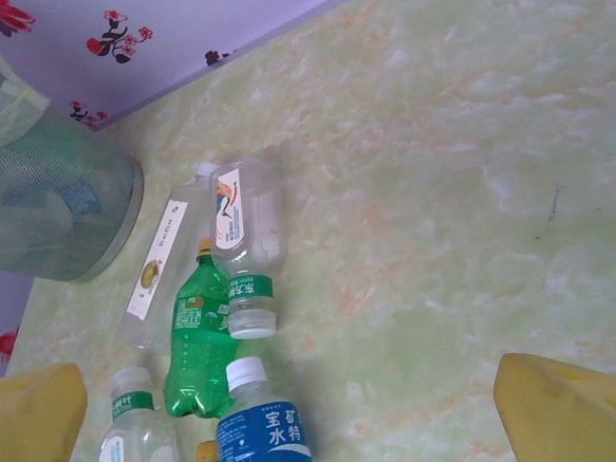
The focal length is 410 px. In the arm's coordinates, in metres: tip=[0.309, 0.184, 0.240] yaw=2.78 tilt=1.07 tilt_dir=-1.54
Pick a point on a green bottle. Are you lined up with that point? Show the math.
Green bottle: pixel (206, 453)
Going straight down, the gripper lands at: (498, 418)
Error right in the picture ≈ -0.214 m
Error up in the picture ≈ -0.016 m
Picture right, in the arm's axes = (cos(yaw), sin(yaw)) = (cos(2.78), sin(2.78)) = (-0.935, 0.354)
Picture up, in the arm's axes = (-sin(yaw), cos(yaw)) = (-0.354, -0.935)
Move = error right × picture right + error up × picture up = -0.214 × (-0.935, 0.354) + (-0.016) × (-0.354, -0.935) = (0.206, -0.061) m
Target = tip + move = (0.309, 0.184) + (0.206, -0.061) = (0.515, 0.123) m
Length of the move = √(0.206² + (-0.061)²) = 0.215 m
Lined up (within 0.02 m)? 0.215 ≥ 0.02, so no
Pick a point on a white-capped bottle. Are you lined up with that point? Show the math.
White-capped bottle: pixel (248, 248)
Going straight down, the gripper lands at: (498, 418)
Error right in the picture ≈ -0.152 m
Error up in the picture ≈ 0.137 m
Picture right, in the arm's axes = (cos(yaw), sin(yaw)) = (cos(2.78), sin(2.78)) = (-0.935, 0.354)
Picture up, in the arm's axes = (-sin(yaw), cos(yaw)) = (-0.354, -0.935)
Move = error right × picture right + error up × picture up = -0.152 × (-0.935, 0.354) + 0.137 × (-0.354, -0.935) = (0.094, -0.182) m
Target = tip + move = (0.309, 0.184) + (0.094, -0.182) = (0.403, 0.002) m
Length of the move = √(0.094² + (-0.182)²) = 0.205 m
Lined up (within 0.02 m)? 0.205 ≥ 0.02, so no
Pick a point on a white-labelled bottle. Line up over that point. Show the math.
White-labelled bottle: pixel (170, 262)
Going straight down, the gripper lands at: (498, 418)
Error right in the picture ≈ -0.250 m
Error up in the picture ≈ 0.150 m
Picture right, in the arm's axes = (cos(yaw), sin(yaw)) = (cos(2.78), sin(2.78)) = (-0.935, 0.354)
Picture up, in the arm's axes = (-sin(yaw), cos(yaw)) = (-0.354, -0.935)
Move = error right × picture right + error up × picture up = -0.250 × (-0.935, 0.354) + 0.150 × (-0.354, -0.935) = (0.181, -0.229) m
Target = tip + move = (0.309, 0.184) + (0.181, -0.229) = (0.490, -0.045) m
Length of the move = √(0.181² + (-0.229)²) = 0.292 m
Lined up to begin with (within 0.02 m)? 0.292 ≥ 0.02, so no
